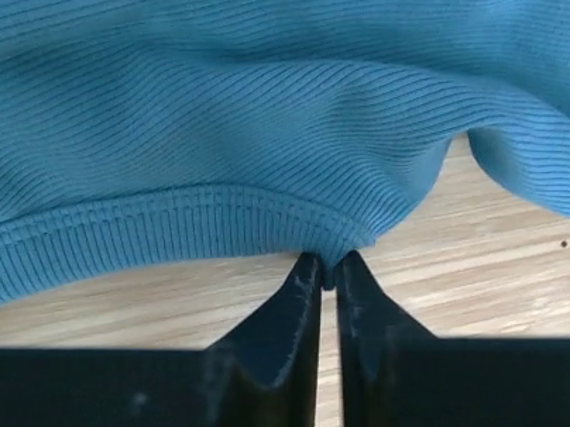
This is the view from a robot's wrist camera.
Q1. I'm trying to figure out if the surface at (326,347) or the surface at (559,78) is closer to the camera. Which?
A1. Looks like the surface at (559,78).

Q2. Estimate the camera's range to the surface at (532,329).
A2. 0.185 m from the camera.

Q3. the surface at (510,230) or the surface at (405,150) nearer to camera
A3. Should be the surface at (405,150).

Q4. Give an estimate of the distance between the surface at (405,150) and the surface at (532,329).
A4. About 0.095 m.

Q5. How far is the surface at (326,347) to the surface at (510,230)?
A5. Just about 0.066 m.

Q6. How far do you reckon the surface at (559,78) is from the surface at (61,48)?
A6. About 0.119 m, straight-line.

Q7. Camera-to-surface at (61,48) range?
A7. It's 0.115 m away.

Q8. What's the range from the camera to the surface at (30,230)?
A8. Around 0.131 m.

